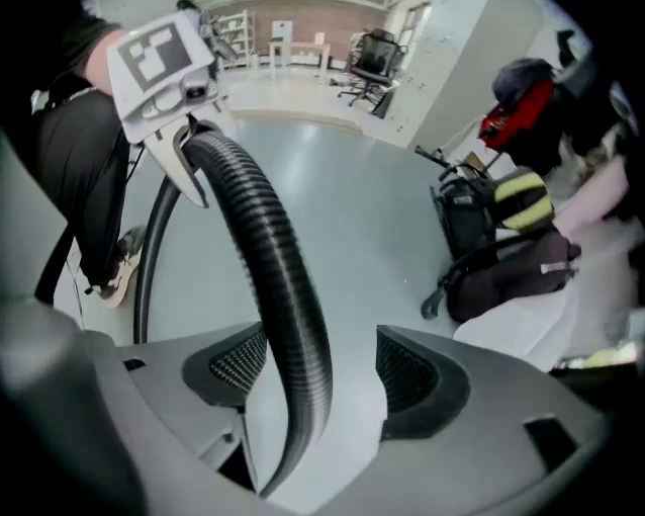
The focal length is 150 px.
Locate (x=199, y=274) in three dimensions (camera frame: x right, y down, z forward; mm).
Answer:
(-324, 47, 337)

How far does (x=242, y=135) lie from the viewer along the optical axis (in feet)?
1.746

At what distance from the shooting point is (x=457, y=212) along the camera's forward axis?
47.2cm

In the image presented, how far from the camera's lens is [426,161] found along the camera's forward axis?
2.357 feet

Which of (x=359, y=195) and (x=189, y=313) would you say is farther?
(x=359, y=195)

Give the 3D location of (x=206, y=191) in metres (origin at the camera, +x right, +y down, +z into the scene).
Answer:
(-0.387, -0.219, 0.409)

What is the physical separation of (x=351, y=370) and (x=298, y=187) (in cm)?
56.2

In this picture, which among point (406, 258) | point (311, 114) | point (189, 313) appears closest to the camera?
point (189, 313)

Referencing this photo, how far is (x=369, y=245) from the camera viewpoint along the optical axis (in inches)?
17.91

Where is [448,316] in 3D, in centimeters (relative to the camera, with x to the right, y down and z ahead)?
(43.7, 20.5, 42.9)

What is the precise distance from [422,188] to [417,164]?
0.675ft

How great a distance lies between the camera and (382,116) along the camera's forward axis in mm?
1447

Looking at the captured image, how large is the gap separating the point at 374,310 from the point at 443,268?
1.093ft

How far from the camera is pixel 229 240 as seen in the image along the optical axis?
0.381 meters

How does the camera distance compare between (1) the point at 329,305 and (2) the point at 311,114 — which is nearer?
(1) the point at 329,305

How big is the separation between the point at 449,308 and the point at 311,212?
56.6 centimetres

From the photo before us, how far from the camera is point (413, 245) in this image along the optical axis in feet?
1.602

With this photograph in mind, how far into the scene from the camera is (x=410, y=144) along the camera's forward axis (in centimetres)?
100.8

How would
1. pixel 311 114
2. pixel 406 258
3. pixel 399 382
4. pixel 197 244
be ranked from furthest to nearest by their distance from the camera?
pixel 311 114 > pixel 406 258 > pixel 197 244 > pixel 399 382

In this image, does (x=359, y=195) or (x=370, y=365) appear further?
(x=359, y=195)

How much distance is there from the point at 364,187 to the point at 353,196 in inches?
2.97

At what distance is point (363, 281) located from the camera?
416 mm

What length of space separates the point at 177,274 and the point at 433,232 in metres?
0.877
